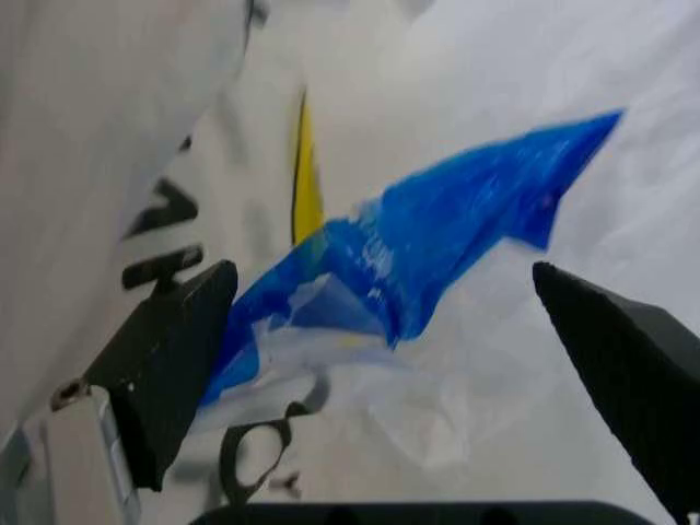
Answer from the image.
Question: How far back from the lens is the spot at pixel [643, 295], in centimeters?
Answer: Around 17.5 cm

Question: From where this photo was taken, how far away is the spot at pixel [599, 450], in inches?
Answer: Around 7.2 in

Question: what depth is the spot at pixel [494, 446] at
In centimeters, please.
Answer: Around 21.5 cm

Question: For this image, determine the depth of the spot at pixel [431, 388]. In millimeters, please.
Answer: Around 238 mm

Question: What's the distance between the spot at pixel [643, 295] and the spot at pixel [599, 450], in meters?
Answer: Around 0.064 m

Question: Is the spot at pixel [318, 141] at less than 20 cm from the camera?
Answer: Nope

